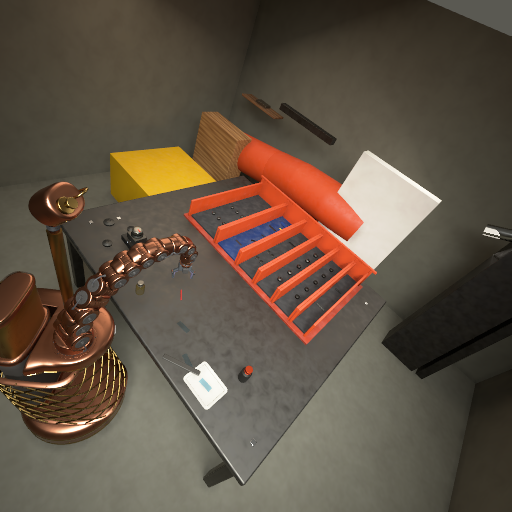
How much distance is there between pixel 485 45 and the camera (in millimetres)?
2239

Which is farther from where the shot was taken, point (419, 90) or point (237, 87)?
point (237, 87)

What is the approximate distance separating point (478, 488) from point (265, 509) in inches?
65.59

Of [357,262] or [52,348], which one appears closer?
[52,348]

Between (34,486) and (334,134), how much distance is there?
386.3cm

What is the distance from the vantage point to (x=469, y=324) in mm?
2452

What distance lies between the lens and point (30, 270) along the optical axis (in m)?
2.323

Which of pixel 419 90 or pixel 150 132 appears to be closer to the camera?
pixel 419 90

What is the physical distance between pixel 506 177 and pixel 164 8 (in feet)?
11.556

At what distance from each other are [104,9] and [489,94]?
3.340 meters

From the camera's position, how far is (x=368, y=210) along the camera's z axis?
2.599 m

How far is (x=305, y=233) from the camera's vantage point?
261.6cm

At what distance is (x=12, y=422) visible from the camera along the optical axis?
1.671 metres

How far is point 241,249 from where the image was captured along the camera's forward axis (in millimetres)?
2001

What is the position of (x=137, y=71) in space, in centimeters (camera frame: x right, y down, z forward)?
(-124.2, -193.4, 292.5)

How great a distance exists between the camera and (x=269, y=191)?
107.51 inches

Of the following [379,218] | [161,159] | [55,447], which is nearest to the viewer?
[55,447]

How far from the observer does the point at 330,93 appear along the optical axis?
3.157 meters

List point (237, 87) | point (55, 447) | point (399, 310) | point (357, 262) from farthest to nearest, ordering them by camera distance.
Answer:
point (237, 87), point (399, 310), point (357, 262), point (55, 447)

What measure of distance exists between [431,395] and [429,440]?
0.480 meters

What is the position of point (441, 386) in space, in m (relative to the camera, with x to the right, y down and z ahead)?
(1.992, 1.401, 2.995)

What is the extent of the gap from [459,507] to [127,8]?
495.5 centimetres

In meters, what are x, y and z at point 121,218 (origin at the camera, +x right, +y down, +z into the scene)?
(-0.991, -0.276, 2.055)
